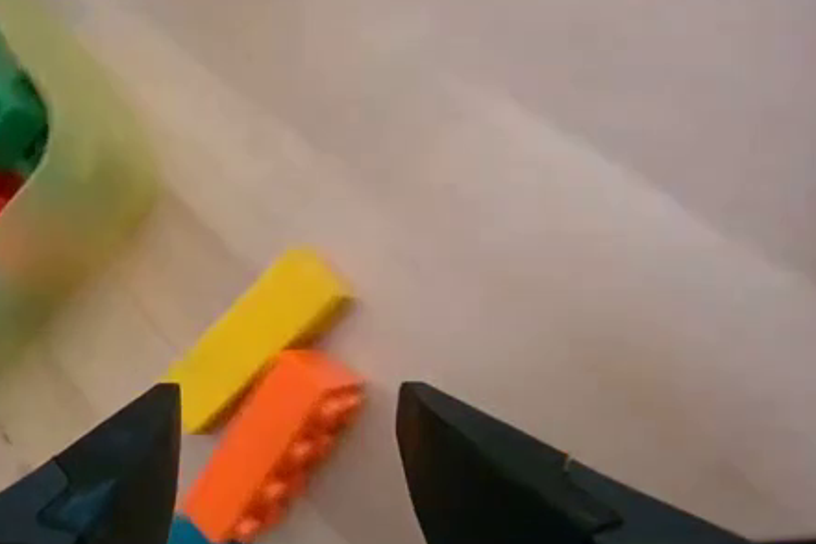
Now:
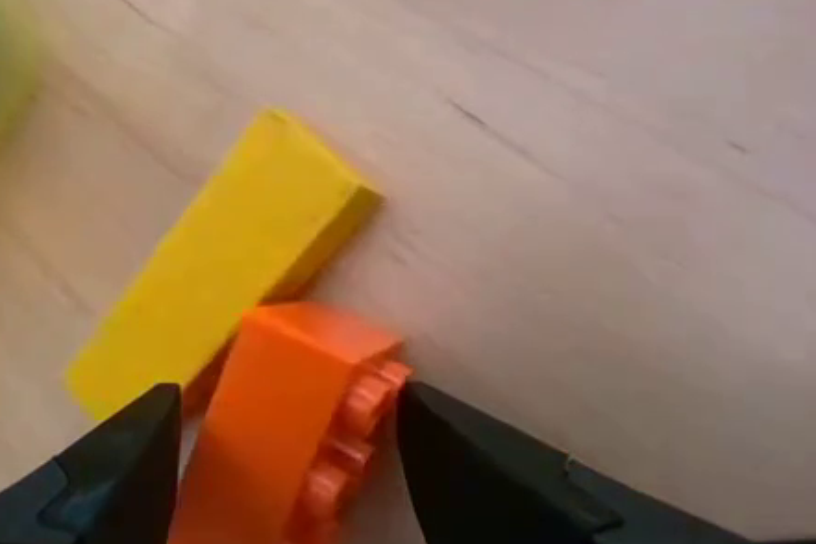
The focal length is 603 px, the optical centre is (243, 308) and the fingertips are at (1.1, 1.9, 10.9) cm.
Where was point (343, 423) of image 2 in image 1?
[316, 420]
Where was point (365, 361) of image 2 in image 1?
[333, 387]
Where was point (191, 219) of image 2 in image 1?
[246, 302]
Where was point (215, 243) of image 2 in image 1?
[257, 318]
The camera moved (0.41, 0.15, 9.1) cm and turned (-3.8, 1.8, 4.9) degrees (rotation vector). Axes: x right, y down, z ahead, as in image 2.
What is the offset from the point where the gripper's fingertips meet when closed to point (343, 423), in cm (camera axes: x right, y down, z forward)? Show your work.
Same point in image 1: (316, 420)
Lens distortion: small
Corrected for the turn = (316, 420) rotated by (3.8, -1.8, -4.9) degrees = (304, 373)
Disparity in y = 373 - 423 = -50 px
Pixels from centre = 373 - 308 = 65 px
Depth = (focal length * move down - pixels from centre * move ahead) / disparity = (603 * 0.15 - 65 * 9.1) / (-50) = (90.45 - 591.5) / (-50) = -501.05 / (-50) = 10.0 cm
Right of the camera = (x - centre x) * depth / focal length = (343 - 243) * 10.0 / 603 = 1.7 cm
Down from the camera = (y - centre y) * depth / focal length = (423 - 308) * 10.0 / 603 = 1.9 cm
From the fingertips = (right, down, depth) - fingertips = (1.7, 1.9, 10.0) - (1.1, 1.9, 10.9) = (0.6, 0.0, -0.9) cm
Between the fingers? yes
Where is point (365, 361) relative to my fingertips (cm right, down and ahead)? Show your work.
Same point in image 1: (333, 387)
Lens distortion: small
Corrected for the turn = (333, 387) rotated by (3.8, -1.8, -4.9) degrees = (318, 339)
Disparity in x = 318 - 365 = -47 px
Pixels from centre = 318 - 243 = 75 px
Depth = (focal length * move right - pixels from centre * move ahead) / disparity = (603 * 0.41 - 75 * 9.1) / (-47) = (247.23 - 682.5) / (-47) = -435.27 / (-47) = 9.3 cm
Right of the camera = (x - centre x) * depth / focal length = (365 - 243) * 9.3 / 603 = 1.9 cm
Down from the camera = (y - centre y) * depth / focal length = (361 - 308) * 9.3 / 603 = 0.8 cm
From the fingertips = (right, down, depth) - fingertips = (1.9, 0.8, 9.3) - (1.1, 1.9, 10.9) = (0.8, -1.1, -1.6) cm
Between the fingers? maybe
